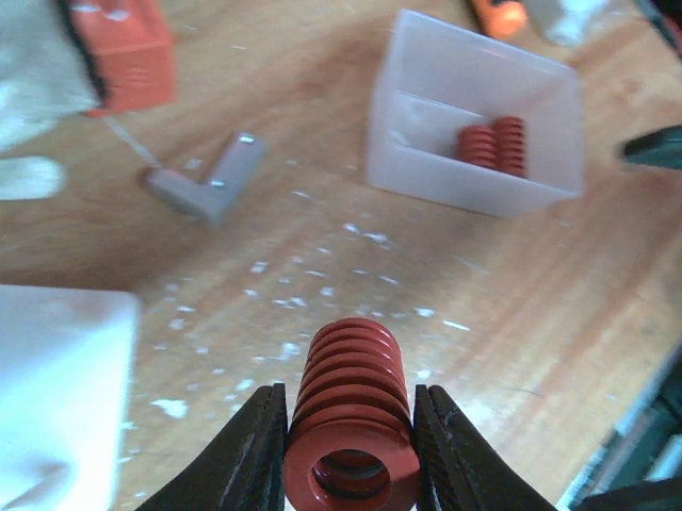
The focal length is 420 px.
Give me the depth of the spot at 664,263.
Approx. 38.9 cm
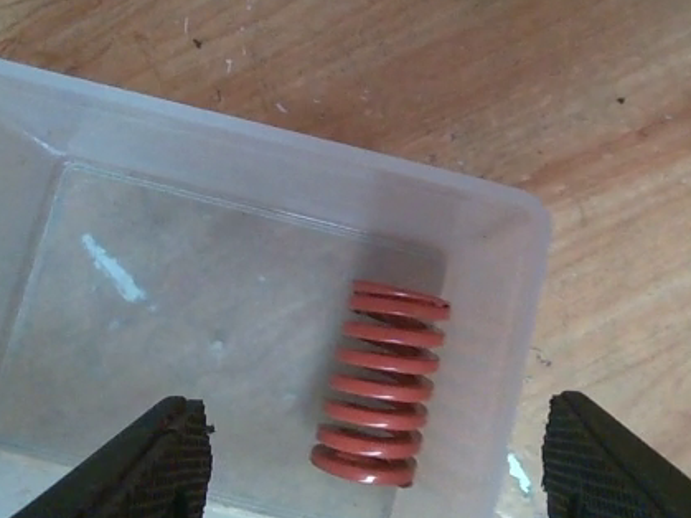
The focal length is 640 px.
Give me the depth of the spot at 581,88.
Approx. 20.8 cm
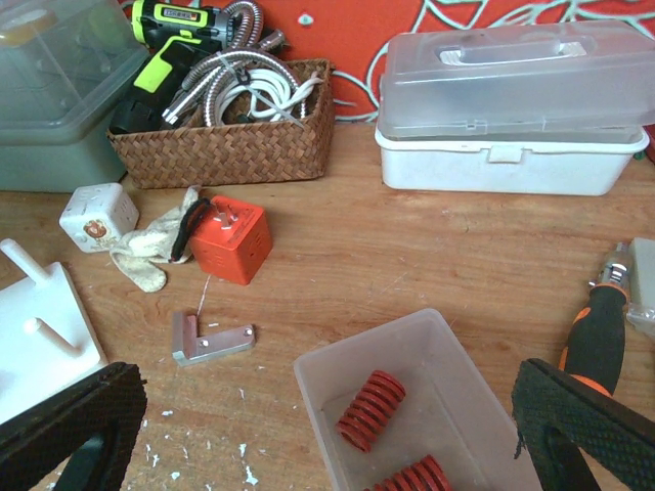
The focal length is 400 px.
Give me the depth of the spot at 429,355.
Approx. 30.8 cm
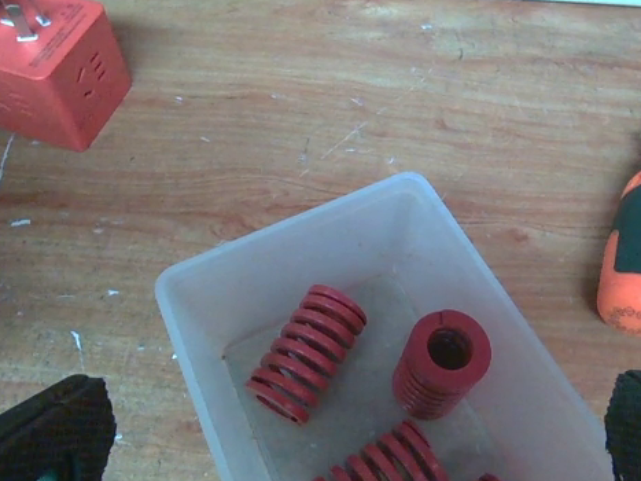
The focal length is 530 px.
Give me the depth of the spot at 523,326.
Approx. 17.7 cm
